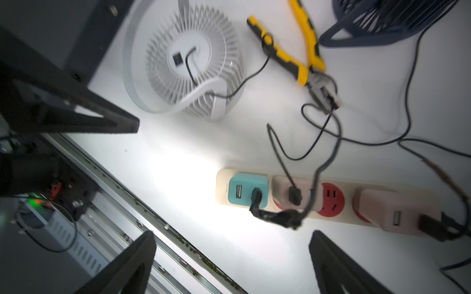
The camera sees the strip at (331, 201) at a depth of 193 millimetres.
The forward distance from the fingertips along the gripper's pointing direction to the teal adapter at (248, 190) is 68 millimetres.
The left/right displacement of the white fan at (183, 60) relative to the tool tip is 62 millimetres left.
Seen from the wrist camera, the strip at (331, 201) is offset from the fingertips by 115 millimetres right.
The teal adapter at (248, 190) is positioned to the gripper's right.
